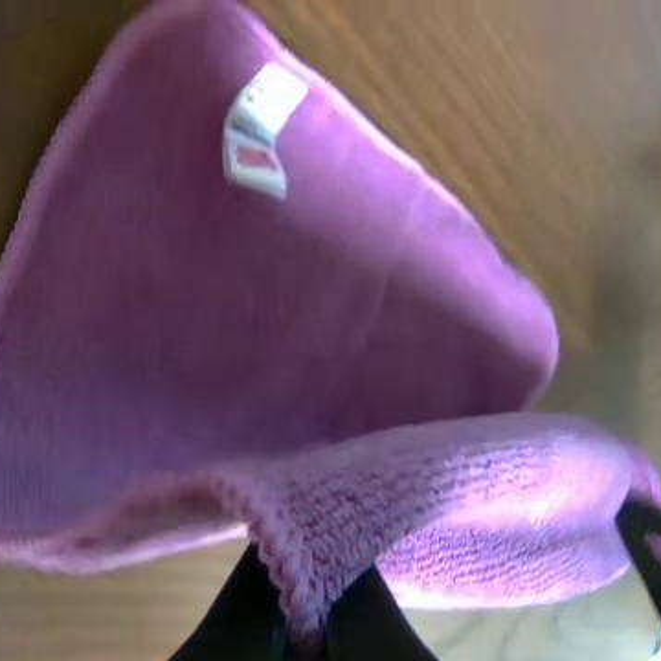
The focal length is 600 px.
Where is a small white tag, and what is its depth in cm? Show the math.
Position in the image: (268, 100)
Edges: (249, 187), (275, 65)
Apparent size = sqrt((275 - 249)^2 + (187 - 65)^2) = 125 px
Real size: about 3.8 cm
Distance = focal length * real size / apparent size = 600 * 3.8 / 125 = 18.2 cm
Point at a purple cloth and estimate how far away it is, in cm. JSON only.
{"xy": [252, 355], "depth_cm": 20.0}
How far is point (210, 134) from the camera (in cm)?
17.3
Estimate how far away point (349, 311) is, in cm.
22.7
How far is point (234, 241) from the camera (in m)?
0.186
